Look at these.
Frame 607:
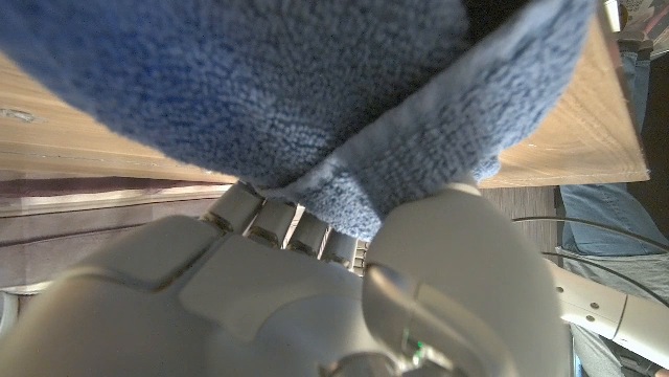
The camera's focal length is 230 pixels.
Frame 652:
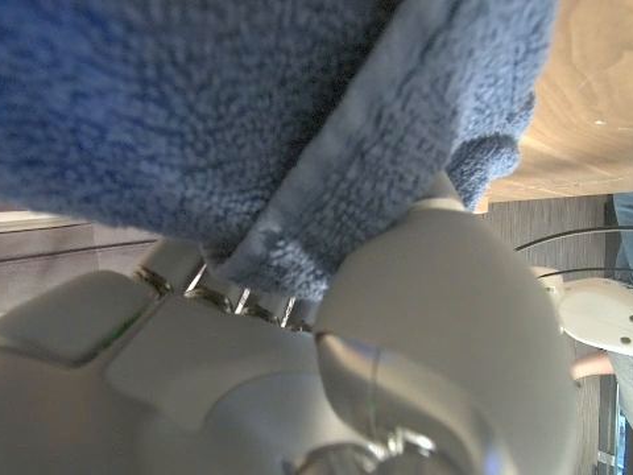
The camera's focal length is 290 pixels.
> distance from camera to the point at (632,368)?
49.4 inches.
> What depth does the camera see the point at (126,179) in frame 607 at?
22.6 inches.
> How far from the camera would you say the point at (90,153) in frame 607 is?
12.0 inches.
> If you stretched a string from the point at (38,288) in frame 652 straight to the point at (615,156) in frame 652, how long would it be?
35.9 inches.
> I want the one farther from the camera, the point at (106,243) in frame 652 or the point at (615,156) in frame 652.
The point at (106,243) in frame 652.
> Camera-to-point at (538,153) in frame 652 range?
12.9 inches.
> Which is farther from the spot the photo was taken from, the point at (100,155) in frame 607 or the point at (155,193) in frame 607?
The point at (155,193) in frame 607.
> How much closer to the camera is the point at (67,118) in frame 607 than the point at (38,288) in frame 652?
14.2 inches.
